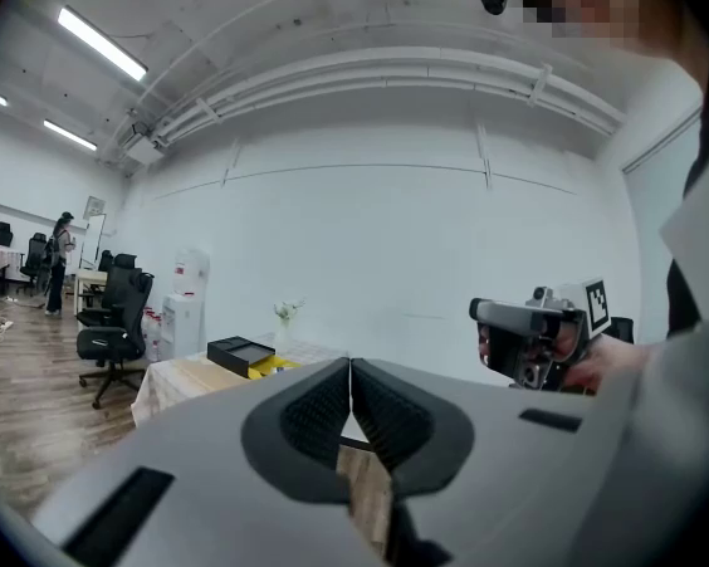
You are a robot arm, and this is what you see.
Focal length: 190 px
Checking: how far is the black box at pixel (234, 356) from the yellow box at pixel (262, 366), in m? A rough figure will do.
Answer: about 0.15 metres
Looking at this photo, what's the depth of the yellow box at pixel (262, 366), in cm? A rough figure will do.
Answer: about 80 centimetres
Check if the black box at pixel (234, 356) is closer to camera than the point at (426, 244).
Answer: yes
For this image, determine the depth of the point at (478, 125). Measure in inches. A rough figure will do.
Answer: about 46 inches
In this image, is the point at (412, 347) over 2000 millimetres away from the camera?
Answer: no
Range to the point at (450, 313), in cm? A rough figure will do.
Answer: about 119 centimetres
